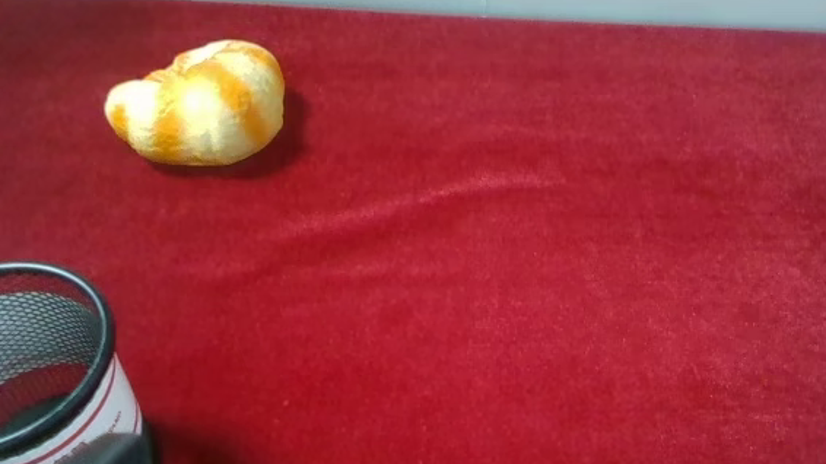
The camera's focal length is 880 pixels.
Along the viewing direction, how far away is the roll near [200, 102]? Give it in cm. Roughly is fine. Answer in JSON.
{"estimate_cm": 52}
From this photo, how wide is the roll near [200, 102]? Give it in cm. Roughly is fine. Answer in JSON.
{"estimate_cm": 10}
